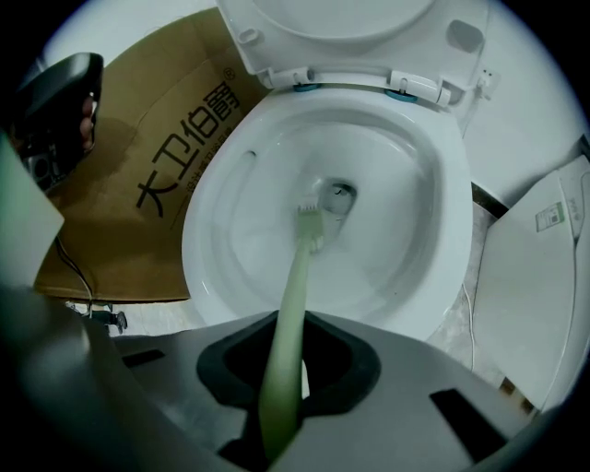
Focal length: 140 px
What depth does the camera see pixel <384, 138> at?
Around 18.0cm.
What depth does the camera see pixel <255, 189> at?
Around 25.5cm.
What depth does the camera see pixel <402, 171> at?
Around 17.9cm.
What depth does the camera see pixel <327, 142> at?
Around 24.3cm.
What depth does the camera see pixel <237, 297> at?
Around 15.5cm.
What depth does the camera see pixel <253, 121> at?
Around 19.4cm.
